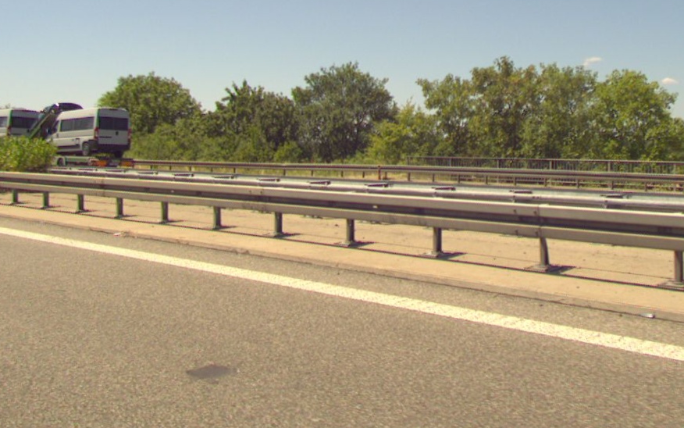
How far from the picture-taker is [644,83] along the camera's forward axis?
30.4 m

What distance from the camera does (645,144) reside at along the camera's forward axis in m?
30.9

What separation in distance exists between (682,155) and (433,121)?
12361 mm

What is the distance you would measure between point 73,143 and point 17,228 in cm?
2971

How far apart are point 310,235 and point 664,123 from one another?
25.7m

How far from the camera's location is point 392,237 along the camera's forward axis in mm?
10170

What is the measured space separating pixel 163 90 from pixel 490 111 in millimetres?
37067

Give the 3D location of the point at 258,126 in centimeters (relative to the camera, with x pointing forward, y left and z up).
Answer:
(4843, 511, 535)

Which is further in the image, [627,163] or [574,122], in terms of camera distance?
[574,122]

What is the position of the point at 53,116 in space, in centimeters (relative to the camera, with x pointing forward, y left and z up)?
(4654, 1702, 564)

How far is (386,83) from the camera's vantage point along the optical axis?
47.3 meters

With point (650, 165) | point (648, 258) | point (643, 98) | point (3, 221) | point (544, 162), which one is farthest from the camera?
point (544, 162)

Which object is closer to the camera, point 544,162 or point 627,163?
point 627,163

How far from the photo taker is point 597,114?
3122 cm

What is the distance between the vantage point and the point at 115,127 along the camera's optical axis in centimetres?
3848

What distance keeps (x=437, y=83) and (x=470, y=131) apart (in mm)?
4372

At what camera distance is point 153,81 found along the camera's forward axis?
64334mm

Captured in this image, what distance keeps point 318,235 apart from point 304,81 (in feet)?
128

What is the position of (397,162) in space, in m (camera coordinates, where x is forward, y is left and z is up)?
(40.86, -2.97, 2.69)

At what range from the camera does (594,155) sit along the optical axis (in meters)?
31.8

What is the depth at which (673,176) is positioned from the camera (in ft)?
95.4

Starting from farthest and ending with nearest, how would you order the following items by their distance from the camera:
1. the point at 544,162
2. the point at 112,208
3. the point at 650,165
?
the point at 544,162
the point at 650,165
the point at 112,208
